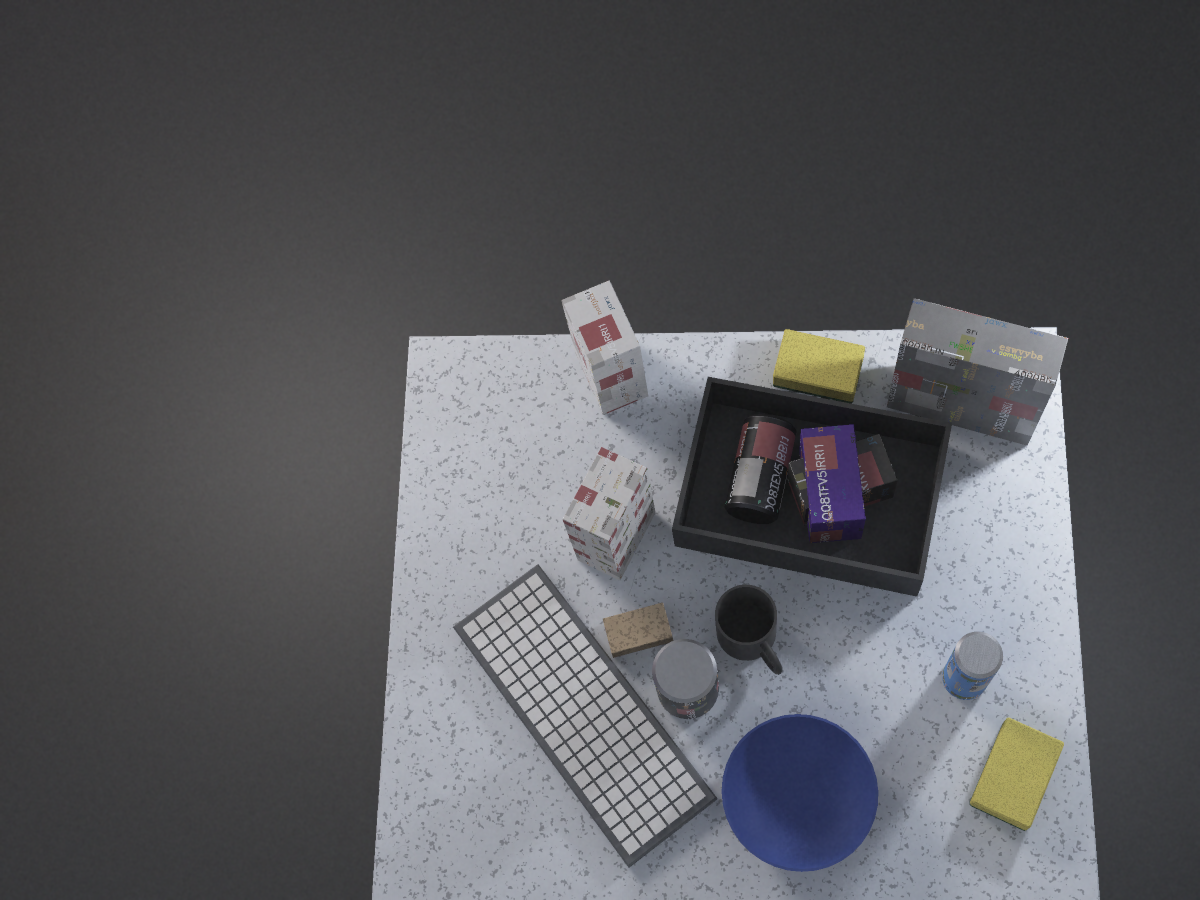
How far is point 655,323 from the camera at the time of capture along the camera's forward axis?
302.4cm

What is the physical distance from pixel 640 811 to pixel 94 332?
1716 millimetres

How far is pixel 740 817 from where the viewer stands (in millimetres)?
1875

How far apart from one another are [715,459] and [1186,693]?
3.732ft

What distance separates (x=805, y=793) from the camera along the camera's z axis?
1.899m

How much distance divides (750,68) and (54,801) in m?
1.870

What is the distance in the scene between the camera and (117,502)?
3000 millimetres

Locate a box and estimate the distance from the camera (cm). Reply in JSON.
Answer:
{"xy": [832, 483], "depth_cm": 193.5}

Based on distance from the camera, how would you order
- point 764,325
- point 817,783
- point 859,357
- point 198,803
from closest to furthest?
point 817,783
point 859,357
point 198,803
point 764,325

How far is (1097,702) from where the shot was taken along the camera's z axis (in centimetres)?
272.4

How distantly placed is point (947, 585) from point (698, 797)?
39.5cm

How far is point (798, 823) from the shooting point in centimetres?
188.8

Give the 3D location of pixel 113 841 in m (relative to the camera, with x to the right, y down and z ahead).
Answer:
(-0.832, 0.670, 2.792)

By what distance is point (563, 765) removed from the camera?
1.924 meters

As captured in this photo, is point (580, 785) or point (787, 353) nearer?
point (580, 785)

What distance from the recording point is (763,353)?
2.091 m

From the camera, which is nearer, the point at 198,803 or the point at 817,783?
the point at 817,783

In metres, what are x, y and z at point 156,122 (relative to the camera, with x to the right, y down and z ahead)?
(-0.888, -0.655, 3.267)
